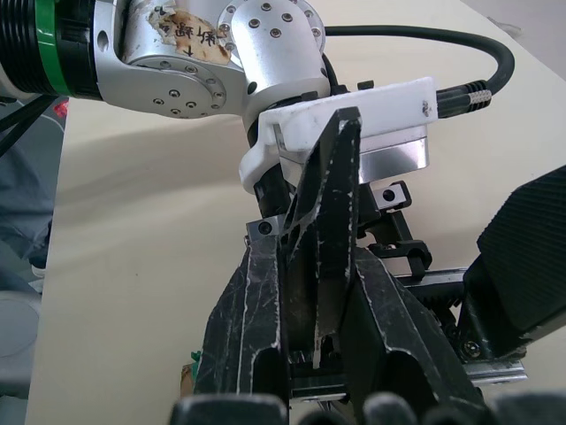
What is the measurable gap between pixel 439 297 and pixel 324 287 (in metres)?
0.074

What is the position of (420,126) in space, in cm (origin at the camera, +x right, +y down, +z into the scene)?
(4.1, -2.6, 10.5)

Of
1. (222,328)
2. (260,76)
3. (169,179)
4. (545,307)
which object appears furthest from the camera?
(169,179)

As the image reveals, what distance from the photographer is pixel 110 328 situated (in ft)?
0.594

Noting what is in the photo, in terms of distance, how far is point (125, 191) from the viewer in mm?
233

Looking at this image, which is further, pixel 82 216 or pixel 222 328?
pixel 82 216

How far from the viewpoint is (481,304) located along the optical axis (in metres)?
0.118

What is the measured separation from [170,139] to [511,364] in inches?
9.39

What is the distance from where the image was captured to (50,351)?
6.95 inches

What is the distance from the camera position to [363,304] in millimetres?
66

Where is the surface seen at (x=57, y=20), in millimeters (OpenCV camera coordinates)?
(-102, -85, 153)

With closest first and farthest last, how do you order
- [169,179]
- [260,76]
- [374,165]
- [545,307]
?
1. [545,307]
2. [374,165]
3. [260,76]
4. [169,179]

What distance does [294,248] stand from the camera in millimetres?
74

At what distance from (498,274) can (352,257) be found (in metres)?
0.061

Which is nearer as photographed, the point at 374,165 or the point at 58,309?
the point at 374,165

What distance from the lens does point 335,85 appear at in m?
0.164

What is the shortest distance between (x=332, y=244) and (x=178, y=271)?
0.486ft

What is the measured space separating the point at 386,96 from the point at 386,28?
114mm

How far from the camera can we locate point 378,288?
6.9 cm

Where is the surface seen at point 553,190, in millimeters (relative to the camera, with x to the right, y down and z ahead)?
(66, -5, 85)

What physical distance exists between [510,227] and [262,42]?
12.3 cm

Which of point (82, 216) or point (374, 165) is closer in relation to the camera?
point (374, 165)

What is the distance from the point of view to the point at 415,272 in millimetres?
130
